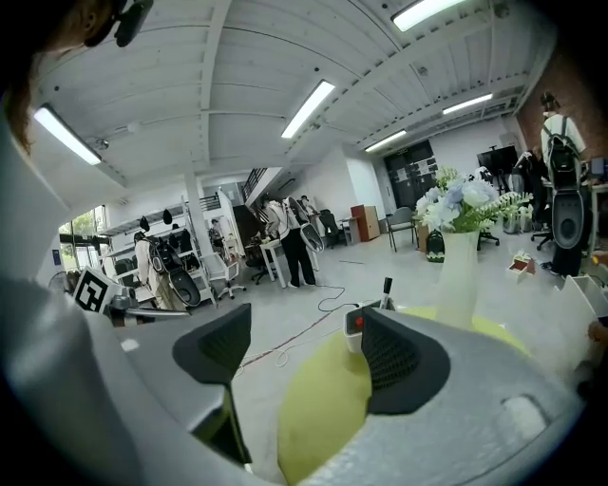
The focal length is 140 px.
(1) distance from the point at (198, 217) to the pen holder located at (353, 330)? Reply in plain English.
Solution: About 3.3 metres apart.
(2) how far away is the pen holder located at (353, 330) from the camera in this shot
Reply in plain English.
Solution: Depth: 0.3 metres.
(3) The point at (354, 308) and the point at (342, 210): which of them is farther from the lens? Reply in plain English.
Solution: The point at (342, 210) is further away.
(4) From where this photo was taken, how far away is the point at (362, 216)? Reply in plain English.
Solution: I'd estimate 3.5 metres.
(5) How far does the camera sit from the point at (311, 112)? Reply in plain English.
Solution: The point at (311, 112) sits about 1.6 metres away.
(6) How do the point at (295, 271) and the point at (198, 217) compare, which is closer to the camera? Reply in plain English.
Solution: It looks like the point at (295, 271) is nearer.
